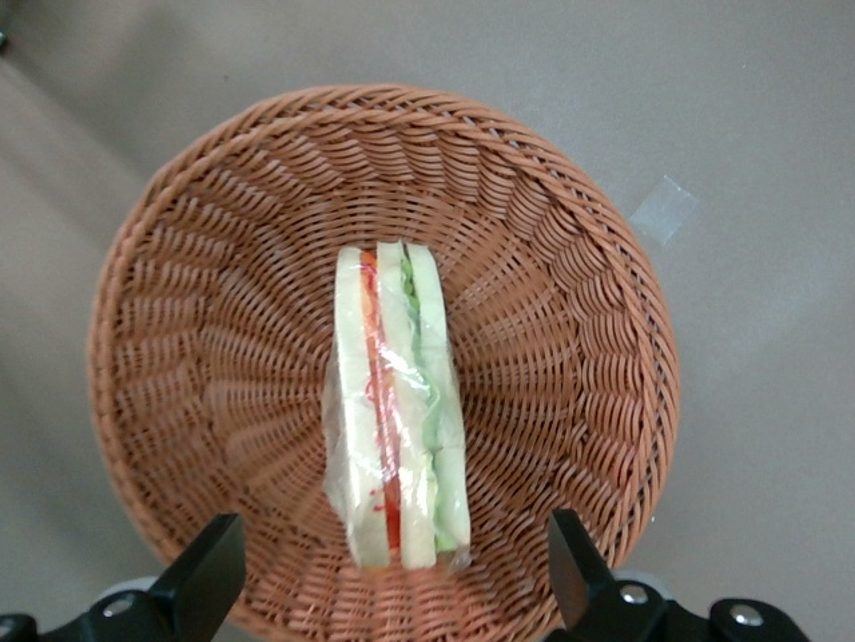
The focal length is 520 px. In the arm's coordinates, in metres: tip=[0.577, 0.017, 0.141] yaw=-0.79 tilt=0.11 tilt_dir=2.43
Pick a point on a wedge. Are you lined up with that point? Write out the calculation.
Wedge: pixel (397, 408)
Where the gripper would land: (410, 447)
Gap right in the image ~ -0.006 m
Gap up in the image ~ 0.012 m
Image right, in the arm's axes = (cos(yaw), sin(yaw)) = (cos(-0.79), sin(-0.79)) = (0.704, -0.710)
Image up, in the arm's axes = (-sin(yaw), cos(yaw)) = (0.710, 0.704)
Move = gap right * image right + gap up * image up = -0.006 * (0.704, -0.710) + 0.012 * (0.710, 0.704) = (0.004, 0.013) m
Goal = tip + move = (0.577, 0.017) + (0.004, 0.013) = (0.581, 0.030) m
Length of the move = sqrt(0.004**2 + 0.013**2) = 0.014 m
Lined up (within 0.02 m)? 0.014 < 0.02, so yes
